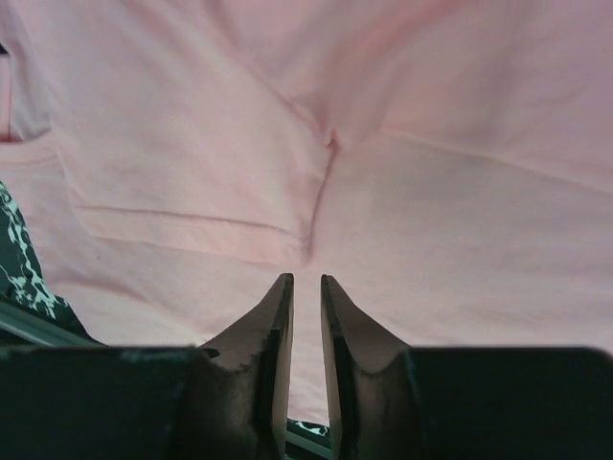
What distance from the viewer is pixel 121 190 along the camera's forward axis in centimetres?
24.5

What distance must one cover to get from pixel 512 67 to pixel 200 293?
22.3 cm

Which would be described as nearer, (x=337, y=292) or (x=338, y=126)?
(x=337, y=292)

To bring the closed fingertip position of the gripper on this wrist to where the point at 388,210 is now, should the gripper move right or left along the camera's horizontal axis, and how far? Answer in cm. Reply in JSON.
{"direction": "right", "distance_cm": 4.1}

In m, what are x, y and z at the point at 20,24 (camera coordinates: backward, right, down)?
(-0.217, -0.169, -0.122)

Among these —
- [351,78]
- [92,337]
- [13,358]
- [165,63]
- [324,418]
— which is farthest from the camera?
[92,337]

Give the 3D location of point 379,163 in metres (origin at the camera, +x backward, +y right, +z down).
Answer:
(-0.178, 0.033, -0.034)

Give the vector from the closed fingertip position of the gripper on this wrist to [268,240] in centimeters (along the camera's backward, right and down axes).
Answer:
(-7.2, -2.3, -1.6)

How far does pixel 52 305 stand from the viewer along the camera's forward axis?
13.42 inches

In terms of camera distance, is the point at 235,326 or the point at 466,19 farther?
the point at 466,19

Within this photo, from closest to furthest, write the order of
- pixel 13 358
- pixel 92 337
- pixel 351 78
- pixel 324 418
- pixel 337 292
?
pixel 13 358 < pixel 337 292 < pixel 351 78 < pixel 324 418 < pixel 92 337

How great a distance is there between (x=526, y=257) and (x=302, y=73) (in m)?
0.134

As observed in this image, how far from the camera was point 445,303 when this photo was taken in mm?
199

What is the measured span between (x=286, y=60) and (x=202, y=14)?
0.047 meters

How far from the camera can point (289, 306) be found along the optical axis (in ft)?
0.393

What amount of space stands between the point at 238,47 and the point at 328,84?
47mm

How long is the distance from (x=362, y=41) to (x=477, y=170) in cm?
7.4

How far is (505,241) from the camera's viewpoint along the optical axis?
17.4 cm

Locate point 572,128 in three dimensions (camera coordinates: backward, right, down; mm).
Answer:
(-146, 103, -41)

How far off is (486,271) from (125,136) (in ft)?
0.709

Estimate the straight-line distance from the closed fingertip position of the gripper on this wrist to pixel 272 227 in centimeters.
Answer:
7.4

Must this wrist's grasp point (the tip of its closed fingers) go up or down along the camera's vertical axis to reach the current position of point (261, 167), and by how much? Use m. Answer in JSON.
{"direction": "up", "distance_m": 0.055}

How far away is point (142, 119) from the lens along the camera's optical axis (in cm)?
21.5

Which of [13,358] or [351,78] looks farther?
[351,78]

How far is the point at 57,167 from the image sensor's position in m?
0.257

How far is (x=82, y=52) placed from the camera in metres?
0.210

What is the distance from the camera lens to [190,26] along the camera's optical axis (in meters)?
0.180
